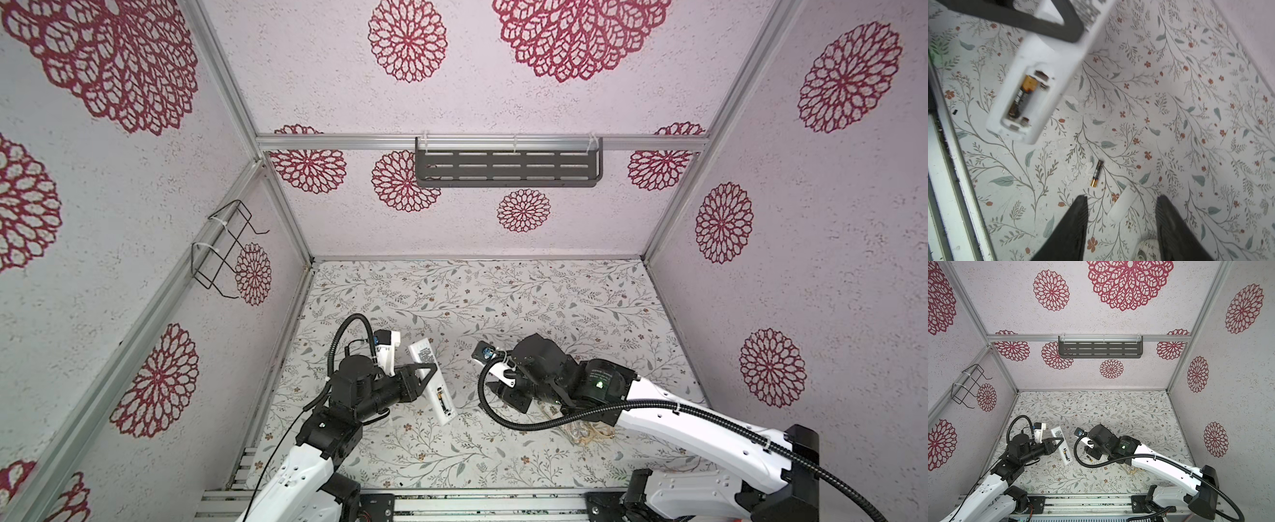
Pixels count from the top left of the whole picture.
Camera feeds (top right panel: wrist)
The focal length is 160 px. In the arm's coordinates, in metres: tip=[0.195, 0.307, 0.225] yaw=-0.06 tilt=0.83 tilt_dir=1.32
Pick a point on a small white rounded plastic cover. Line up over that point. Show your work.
Small white rounded plastic cover: pixel (1122, 206)
Going straight down, the gripper lands at: (1096, 184)
Offset right in the picture ≈ 0.049 m
Offset up in the picture ≈ -0.034 m
Picture right, in the arm's axes = (cos(yaw), sin(yaw)) = (cos(-0.06), sin(-0.06)) = (0.998, -0.060)
Picture up, in the arm's axes = (-sin(yaw), cos(yaw)) = (0.060, 0.998)
Move = offset right · picture right + offset up · picture up = 0.049 · (0.998, -0.060) + (-0.034) · (0.060, 0.998) = (0.047, -0.037) m
Goal = tip + move = (0.195, 0.307) + (0.047, -0.037) = (0.242, 0.270) m
Distance to move = √(0.047² + (-0.037)²) = 0.060 m
Lined up to begin with (within 0.02 m)? 0.060 ≥ 0.02, so no
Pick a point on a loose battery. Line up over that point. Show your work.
Loose battery: pixel (1097, 173)
Going straight down, the gripper lands at: (1096, 184)
Offset right in the picture ≈ 0.001 m
Offset up in the picture ≈ 0.016 m
Picture right, in the arm's axes = (cos(yaw), sin(yaw)) = (cos(-0.06), sin(-0.06)) = (0.998, -0.060)
Picture up, in the arm's axes = (-sin(yaw), cos(yaw)) = (0.060, 0.998)
Move = offset right · picture right + offset up · picture up = 0.001 · (0.998, -0.060) + 0.016 · (0.060, 0.998) = (0.002, 0.016) m
Goal = tip + move = (0.195, 0.307) + (0.002, 0.016) = (0.197, 0.323) m
Distance to move = √(0.002² + 0.016²) = 0.016 m
Lined up to begin with (within 0.02 m)? 0.016 < 0.02, so yes
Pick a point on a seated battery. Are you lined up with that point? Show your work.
Seated battery: pixel (1022, 97)
Going straight down, the gripper lands at: (1096, 184)
Offset right in the picture ≈ -0.082 m
Offset up in the picture ≈ 0.076 m
Picture right, in the arm's axes = (cos(yaw), sin(yaw)) = (cos(-0.06), sin(-0.06)) = (0.998, -0.060)
Picture up, in the arm's axes = (-sin(yaw), cos(yaw)) = (0.060, 0.998)
Move = offset right · picture right + offset up · picture up = -0.082 · (0.998, -0.060) + 0.076 · (0.060, 0.998) = (-0.077, 0.081) m
Goal = tip + move = (0.195, 0.307) + (-0.077, 0.081) = (0.118, 0.388) m
Distance to move = √((-0.077)² + 0.081²) = 0.112 m
Lined up (within 0.02 m)? 0.112 ≥ 0.02, so no
